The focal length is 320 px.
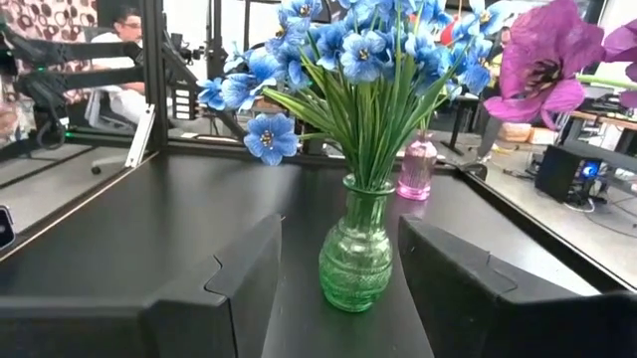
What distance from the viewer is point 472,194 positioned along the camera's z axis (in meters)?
0.711

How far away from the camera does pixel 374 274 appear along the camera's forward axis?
1.015 ft

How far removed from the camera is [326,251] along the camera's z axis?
1.093 ft

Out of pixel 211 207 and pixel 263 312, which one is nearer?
pixel 263 312

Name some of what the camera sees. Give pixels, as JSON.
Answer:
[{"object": "green glass vase", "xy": [356, 265]}]

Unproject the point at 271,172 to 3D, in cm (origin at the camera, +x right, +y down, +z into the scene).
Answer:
(-9.9, -0.9, 70.3)

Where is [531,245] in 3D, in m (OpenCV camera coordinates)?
(0.342, 0.109, 0.511)

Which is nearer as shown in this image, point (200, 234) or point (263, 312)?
point (263, 312)

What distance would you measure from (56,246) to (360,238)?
34.6 centimetres

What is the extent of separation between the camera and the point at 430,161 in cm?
60.5

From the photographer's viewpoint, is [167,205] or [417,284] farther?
[167,205]

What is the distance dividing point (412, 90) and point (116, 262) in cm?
35.1

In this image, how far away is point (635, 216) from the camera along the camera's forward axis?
9.772 ft

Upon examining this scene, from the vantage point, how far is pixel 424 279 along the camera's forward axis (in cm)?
8.7

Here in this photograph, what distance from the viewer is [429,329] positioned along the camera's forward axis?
3.36 inches

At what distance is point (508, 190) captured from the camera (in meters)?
3.256

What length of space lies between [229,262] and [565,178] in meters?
3.820

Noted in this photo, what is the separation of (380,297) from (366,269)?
2.56 inches
